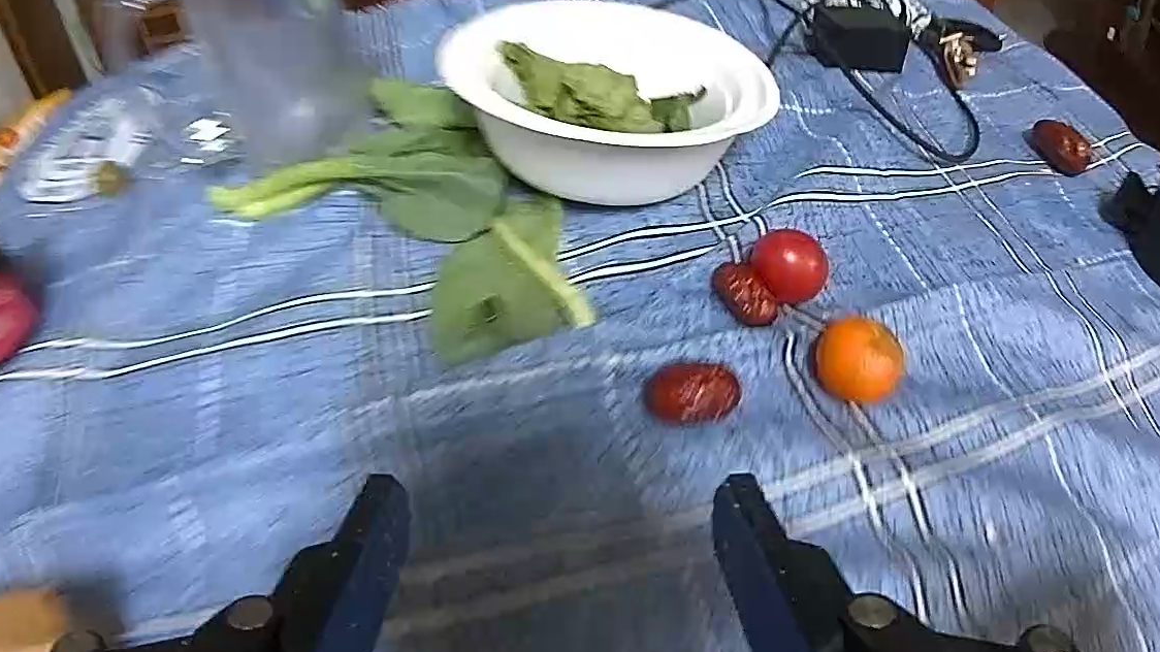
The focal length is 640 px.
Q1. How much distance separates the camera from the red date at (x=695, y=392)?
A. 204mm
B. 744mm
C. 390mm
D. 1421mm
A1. A

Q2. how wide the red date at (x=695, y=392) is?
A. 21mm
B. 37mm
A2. A

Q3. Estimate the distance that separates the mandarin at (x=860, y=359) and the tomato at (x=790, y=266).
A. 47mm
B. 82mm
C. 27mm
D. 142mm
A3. A

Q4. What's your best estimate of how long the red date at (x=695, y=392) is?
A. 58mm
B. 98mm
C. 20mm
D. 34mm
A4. D

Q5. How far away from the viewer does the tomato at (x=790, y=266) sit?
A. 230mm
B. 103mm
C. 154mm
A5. A

